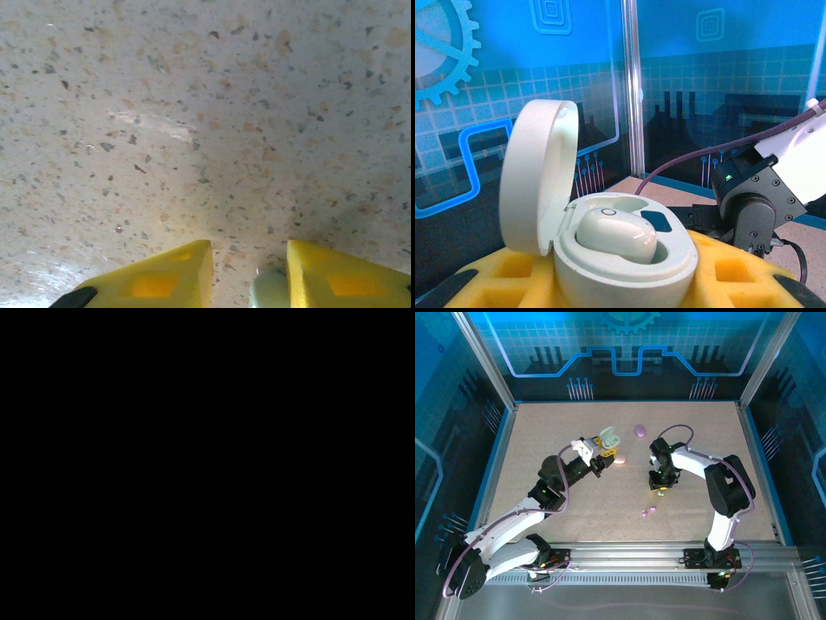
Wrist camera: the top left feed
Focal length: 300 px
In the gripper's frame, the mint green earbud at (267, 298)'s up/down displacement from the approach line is one centimetre down.
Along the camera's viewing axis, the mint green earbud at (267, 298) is nine centimetres out.
